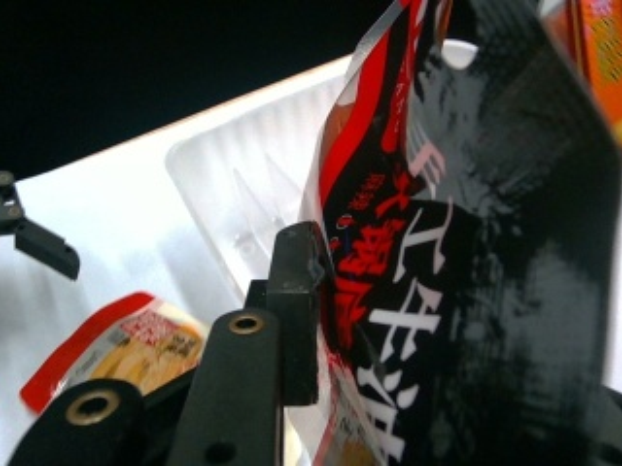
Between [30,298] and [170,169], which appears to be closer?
[170,169]

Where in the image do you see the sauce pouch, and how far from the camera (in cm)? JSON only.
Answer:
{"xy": [119, 354], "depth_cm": 24.7}

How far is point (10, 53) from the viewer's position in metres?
0.717

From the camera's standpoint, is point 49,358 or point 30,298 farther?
point 30,298

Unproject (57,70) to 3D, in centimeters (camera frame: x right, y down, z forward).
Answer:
(-46.1, -29.6, 76.9)

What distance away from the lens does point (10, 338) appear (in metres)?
0.286

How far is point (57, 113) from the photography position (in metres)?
0.811

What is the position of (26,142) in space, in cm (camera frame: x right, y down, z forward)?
(-54.6, -17.4, 81.2)

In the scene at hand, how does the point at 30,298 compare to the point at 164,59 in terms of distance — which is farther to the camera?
the point at 164,59

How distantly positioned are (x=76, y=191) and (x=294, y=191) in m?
0.215

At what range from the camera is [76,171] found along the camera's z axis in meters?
0.405

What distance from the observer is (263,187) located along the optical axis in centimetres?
30.5

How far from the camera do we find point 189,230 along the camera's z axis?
1.105ft

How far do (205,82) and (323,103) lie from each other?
727 millimetres

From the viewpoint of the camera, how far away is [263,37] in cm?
95.4

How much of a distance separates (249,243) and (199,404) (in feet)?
0.857

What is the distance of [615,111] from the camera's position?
0.475 feet

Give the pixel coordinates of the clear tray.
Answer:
(236, 175)

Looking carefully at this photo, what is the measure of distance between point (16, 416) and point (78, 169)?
23.6cm
